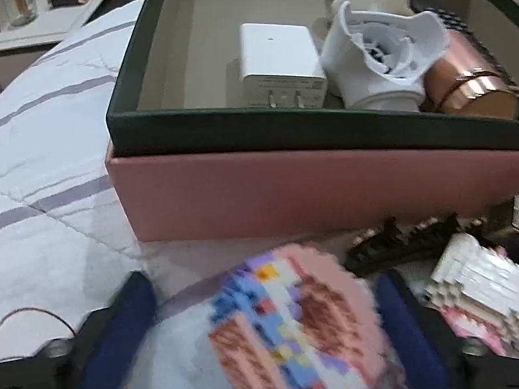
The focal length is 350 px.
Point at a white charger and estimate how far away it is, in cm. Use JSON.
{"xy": [279, 64], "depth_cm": 15.3}
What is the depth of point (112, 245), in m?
0.118
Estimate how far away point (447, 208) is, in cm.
13.0
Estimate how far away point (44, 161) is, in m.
0.136
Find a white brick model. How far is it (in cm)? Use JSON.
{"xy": [482, 288], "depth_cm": 9.7}
